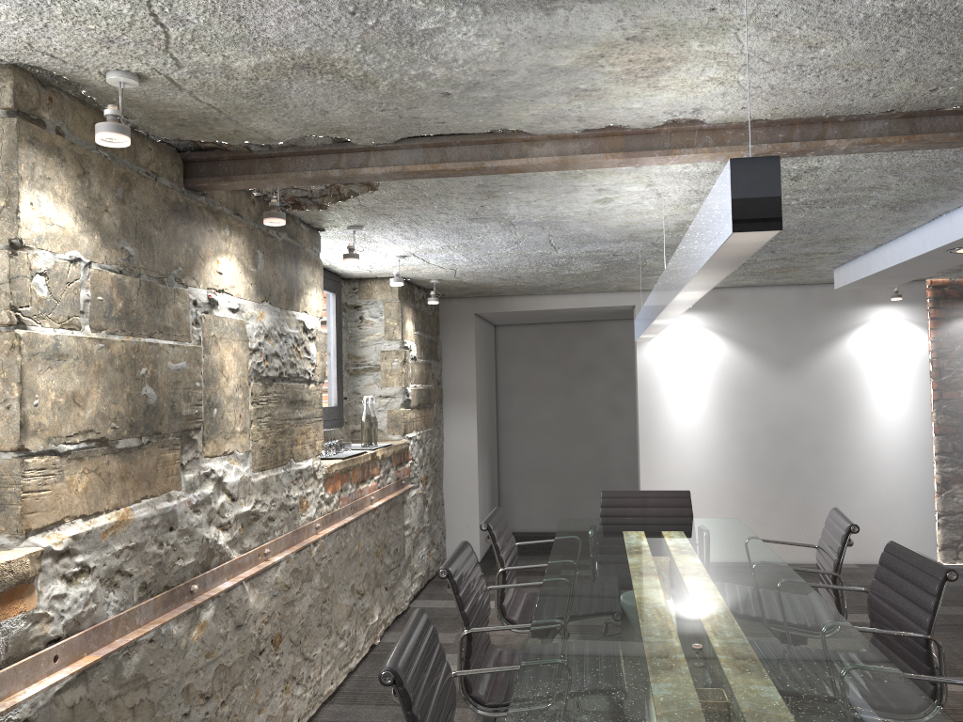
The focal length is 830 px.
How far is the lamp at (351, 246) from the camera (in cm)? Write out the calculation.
Edge pixels: (355, 224), (350, 263)
Actual span ≈ 17.8 cm
Span in pixels = √((355 - 350)² + (263 - 224)²) = 39 px
Depth = focal length × actual span / span in pixels = 830 × 17.8 / 39 = 378.8 cm
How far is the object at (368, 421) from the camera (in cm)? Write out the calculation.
Edge pixels: (369, 396), (369, 446)
Actual span ≈ 29.2 cm
Span in pixels = 446 - 396 = 50 px
Depth = focal length × actual span / span in pixels = 830 × 29.2 / 50 = 484.7 cm
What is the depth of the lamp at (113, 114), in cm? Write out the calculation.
Edge pixels: (121, 69), (111, 147)
Actual span ≈ 18.2 cm
Span in pixels = √((121 - 111)² + (147 - 69)²) = 79 px
Depth = focal length × actual span / span in pixels = 830 × 18.2 / 79 = 191.2 cm
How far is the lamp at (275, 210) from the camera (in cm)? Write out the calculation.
Edge pixels: (276, 188), (276, 227)
Actual span ≈ 13.3 cm
Span in pixels = 227 - 188 = 39 px
Depth = focal length × actual span / span in pixels = 830 × 13.3 / 39 = 283.1 cm
